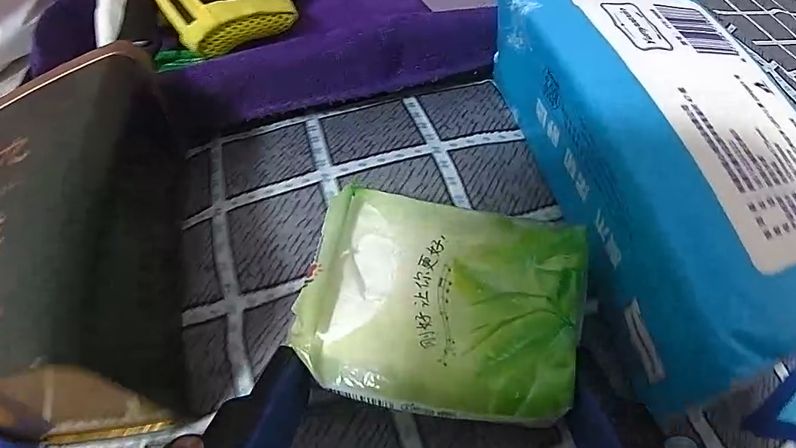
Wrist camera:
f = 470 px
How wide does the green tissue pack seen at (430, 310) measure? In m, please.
0.070 metres
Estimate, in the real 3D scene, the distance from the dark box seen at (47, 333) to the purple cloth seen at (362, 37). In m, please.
0.145 metres
